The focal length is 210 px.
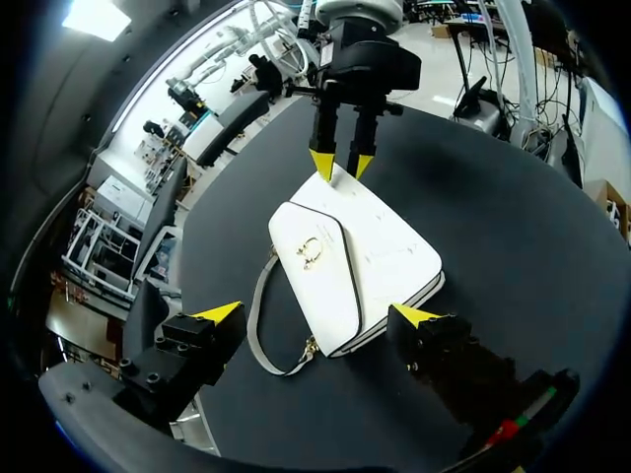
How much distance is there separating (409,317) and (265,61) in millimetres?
4711

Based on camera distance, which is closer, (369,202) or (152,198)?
(369,202)

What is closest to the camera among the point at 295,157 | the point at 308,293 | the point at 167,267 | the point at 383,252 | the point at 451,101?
the point at 383,252

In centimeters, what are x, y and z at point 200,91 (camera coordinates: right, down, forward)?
(-267.3, -334.4, 346.3)

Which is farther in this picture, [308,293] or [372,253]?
[308,293]

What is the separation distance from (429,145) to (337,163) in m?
0.164

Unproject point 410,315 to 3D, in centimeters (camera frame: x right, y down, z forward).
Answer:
(4.3, 3.6, 8.2)

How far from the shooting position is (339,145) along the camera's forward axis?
0.382 metres

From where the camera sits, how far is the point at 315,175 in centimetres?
27.9

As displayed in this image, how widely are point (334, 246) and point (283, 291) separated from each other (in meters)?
0.131

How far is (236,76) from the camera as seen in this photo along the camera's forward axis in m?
3.576

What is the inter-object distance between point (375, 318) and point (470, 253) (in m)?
0.127

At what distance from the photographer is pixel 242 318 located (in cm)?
10.4

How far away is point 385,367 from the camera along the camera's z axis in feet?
0.566

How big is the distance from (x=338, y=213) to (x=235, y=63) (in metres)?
5.349

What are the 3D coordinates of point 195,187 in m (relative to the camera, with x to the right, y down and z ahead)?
(-2.562, -1.002, 3.878)

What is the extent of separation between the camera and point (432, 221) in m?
0.217

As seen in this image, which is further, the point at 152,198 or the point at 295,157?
the point at 152,198

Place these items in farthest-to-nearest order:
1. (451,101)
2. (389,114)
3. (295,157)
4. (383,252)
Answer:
(451,101)
(295,157)
(389,114)
(383,252)

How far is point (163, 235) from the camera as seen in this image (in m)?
1.174

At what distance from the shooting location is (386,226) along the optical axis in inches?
7.21

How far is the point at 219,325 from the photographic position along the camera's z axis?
80mm

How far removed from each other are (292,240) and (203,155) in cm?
137.4
